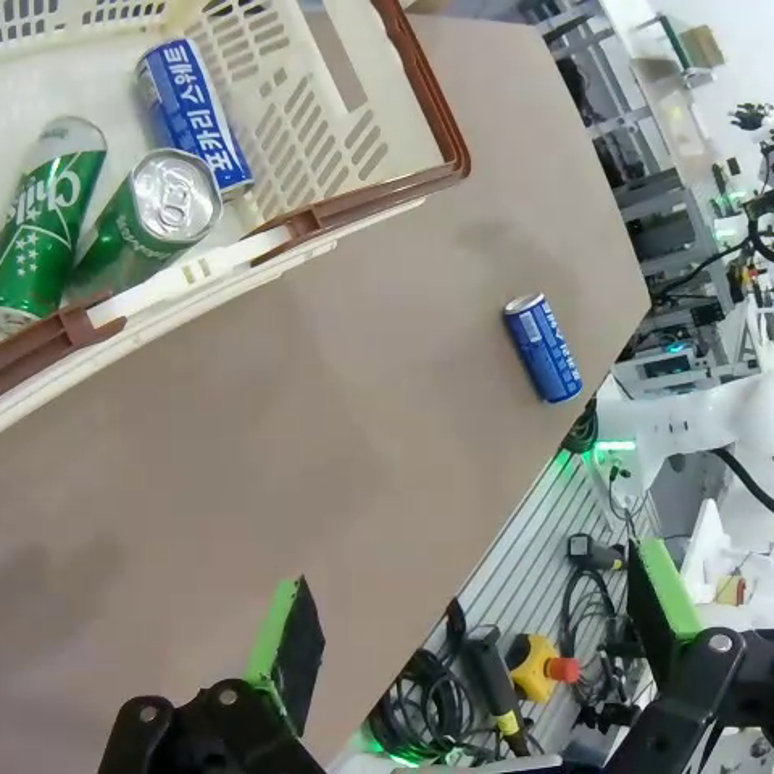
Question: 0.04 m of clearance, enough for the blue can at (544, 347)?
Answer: No

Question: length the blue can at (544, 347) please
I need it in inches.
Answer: Roughly 5.4 in at its longest.

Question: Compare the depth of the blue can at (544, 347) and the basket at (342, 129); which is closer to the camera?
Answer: Looks like the basket.

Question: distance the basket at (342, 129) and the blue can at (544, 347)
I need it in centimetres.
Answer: That's roughly 40.9 cm.

